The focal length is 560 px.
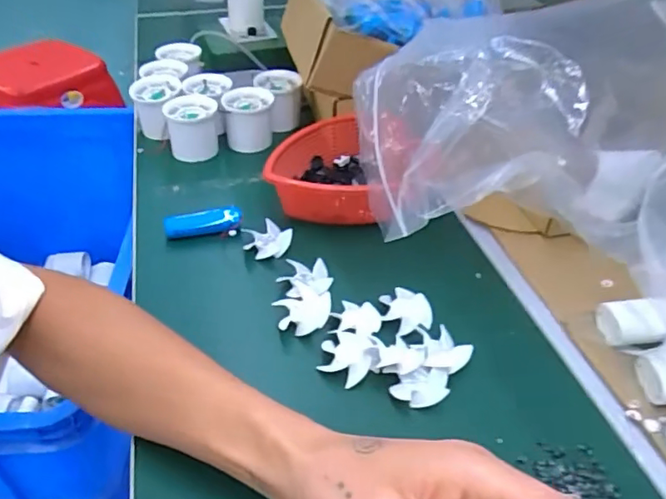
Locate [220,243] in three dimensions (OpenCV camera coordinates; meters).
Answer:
(-0.102, -0.005, 0.494)

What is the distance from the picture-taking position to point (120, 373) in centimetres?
31.8

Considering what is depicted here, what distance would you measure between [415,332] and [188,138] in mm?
336

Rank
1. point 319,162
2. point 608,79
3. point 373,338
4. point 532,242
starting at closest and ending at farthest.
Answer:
point 373,338
point 608,79
point 532,242
point 319,162

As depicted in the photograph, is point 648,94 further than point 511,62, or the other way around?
point 648,94

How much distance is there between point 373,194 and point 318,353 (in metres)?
0.146

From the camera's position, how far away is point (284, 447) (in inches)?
10.43

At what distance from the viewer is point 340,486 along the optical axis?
23.3cm

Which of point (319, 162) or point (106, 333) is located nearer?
point (106, 333)

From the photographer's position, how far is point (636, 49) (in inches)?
16.93

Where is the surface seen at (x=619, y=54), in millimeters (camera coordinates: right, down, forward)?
(208, -142, 433)

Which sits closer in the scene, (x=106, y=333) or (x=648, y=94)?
(x=106, y=333)

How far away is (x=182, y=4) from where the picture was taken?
1.027 m

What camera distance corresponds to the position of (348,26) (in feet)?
1.715

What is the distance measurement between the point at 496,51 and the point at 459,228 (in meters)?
0.186

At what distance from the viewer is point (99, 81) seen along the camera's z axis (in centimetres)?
141.1

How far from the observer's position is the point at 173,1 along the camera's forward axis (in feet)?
3.394

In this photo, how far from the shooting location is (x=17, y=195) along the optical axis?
88.7cm

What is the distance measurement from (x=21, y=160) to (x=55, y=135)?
0.248 feet

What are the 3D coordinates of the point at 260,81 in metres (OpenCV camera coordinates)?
(-0.085, -0.196, 0.653)

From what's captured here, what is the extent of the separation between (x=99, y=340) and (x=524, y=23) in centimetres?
35.2

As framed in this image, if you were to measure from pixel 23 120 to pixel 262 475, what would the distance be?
2.622 ft

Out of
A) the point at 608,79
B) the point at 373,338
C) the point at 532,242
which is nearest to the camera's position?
the point at 373,338
